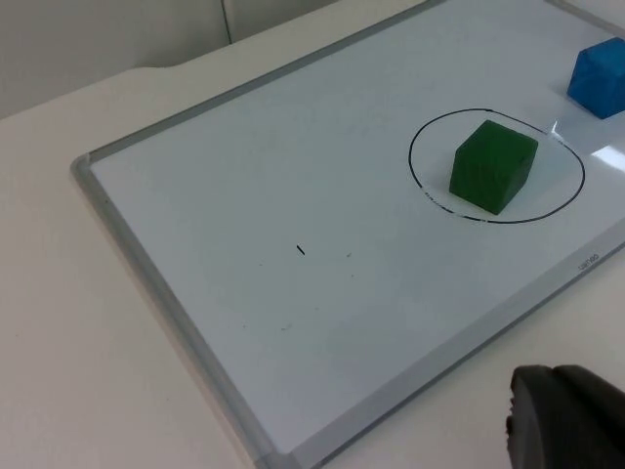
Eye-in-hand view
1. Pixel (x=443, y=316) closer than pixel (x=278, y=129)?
yes
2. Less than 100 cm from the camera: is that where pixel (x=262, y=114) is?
yes
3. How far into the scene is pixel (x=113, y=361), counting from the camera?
45 cm
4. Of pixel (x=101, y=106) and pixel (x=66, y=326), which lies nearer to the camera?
pixel (x=66, y=326)
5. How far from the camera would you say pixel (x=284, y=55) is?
71 cm
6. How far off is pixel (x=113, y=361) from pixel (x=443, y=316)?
25 cm
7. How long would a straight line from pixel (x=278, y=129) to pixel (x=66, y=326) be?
28 cm
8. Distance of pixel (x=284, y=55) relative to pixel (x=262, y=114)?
12 cm
